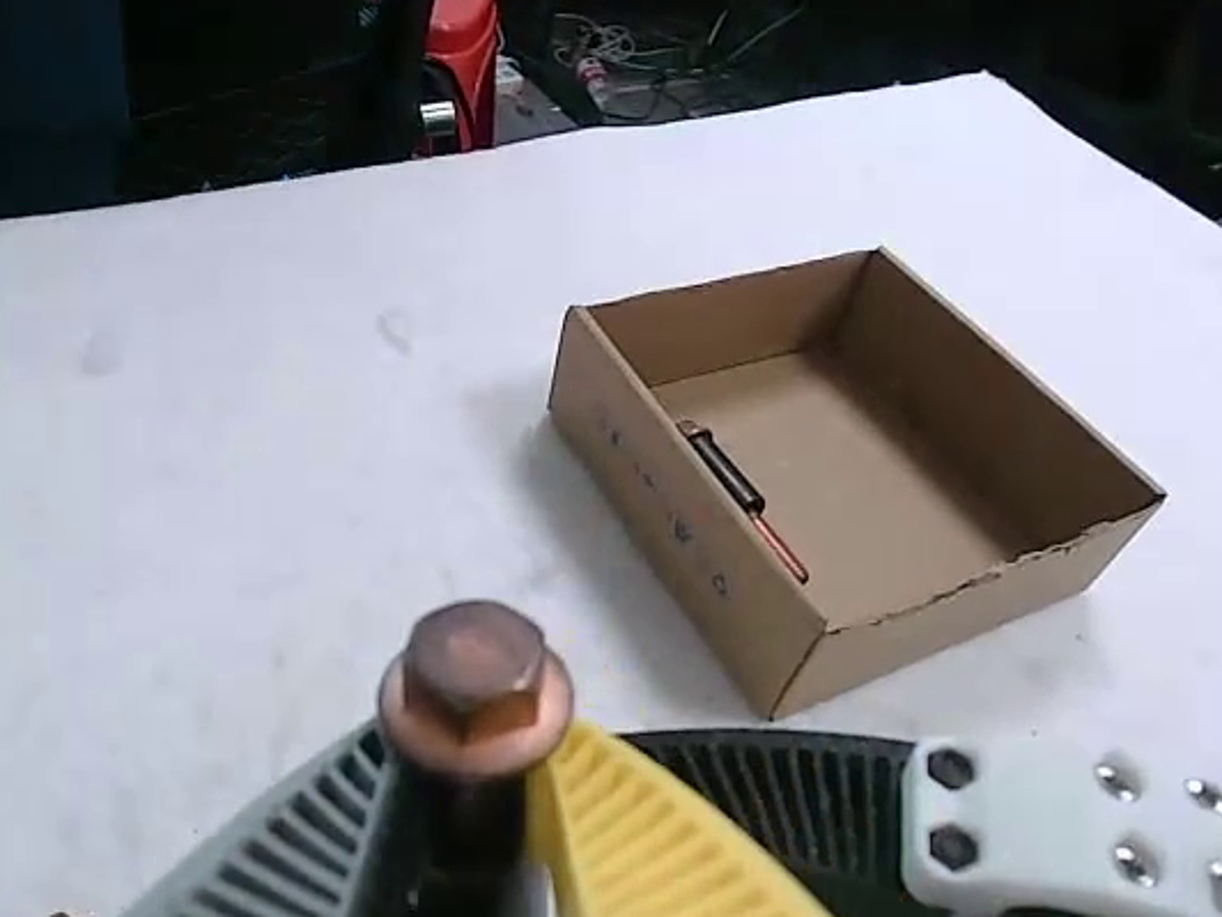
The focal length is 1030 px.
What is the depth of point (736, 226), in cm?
62.5
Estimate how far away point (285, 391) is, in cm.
46.9
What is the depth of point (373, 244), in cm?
56.4
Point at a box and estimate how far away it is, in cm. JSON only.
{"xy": [676, 515], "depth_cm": 40.1}
